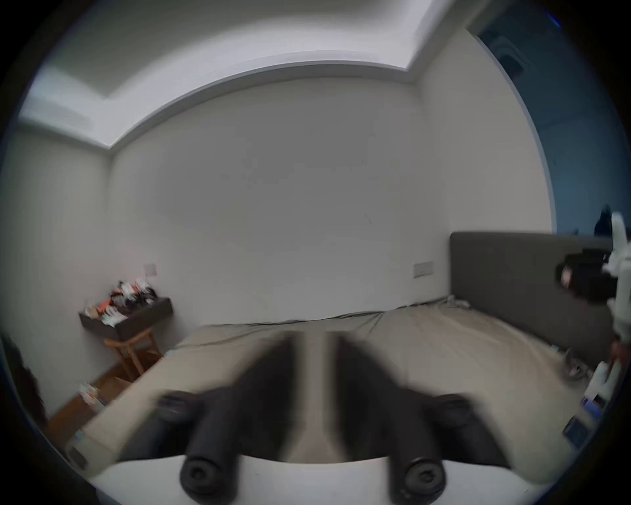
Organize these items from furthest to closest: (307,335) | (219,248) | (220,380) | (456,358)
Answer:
(219,248), (307,335), (220,380), (456,358)

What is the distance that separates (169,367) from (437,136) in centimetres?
232.4

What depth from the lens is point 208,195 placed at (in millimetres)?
1126

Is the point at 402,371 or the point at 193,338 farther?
the point at 193,338

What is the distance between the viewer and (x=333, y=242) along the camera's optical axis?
46.49 inches

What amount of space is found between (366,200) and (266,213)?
0.656 metres

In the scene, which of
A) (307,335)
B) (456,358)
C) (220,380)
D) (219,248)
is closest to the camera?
(456,358)

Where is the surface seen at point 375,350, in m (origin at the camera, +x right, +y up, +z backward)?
(0.280, -0.457, -0.770)

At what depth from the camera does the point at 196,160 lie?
1.090 m

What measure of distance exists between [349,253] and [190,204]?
1180 millimetres

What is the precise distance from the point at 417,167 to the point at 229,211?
1.350 meters

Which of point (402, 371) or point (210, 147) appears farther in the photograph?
point (210, 147)

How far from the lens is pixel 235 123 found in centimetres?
106.4

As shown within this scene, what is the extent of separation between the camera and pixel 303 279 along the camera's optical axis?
1.205 m

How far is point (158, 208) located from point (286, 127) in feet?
3.861

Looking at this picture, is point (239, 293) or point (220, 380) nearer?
point (220, 380)

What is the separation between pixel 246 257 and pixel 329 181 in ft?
2.415

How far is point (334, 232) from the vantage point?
46.22 inches

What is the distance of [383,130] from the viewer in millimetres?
1093

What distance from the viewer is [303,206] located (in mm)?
1152

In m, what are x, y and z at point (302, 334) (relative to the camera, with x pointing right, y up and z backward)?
(-0.081, -0.483, -1.045)

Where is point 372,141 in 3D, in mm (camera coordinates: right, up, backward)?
(391, 773, -1104)

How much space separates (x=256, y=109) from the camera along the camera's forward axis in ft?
3.461
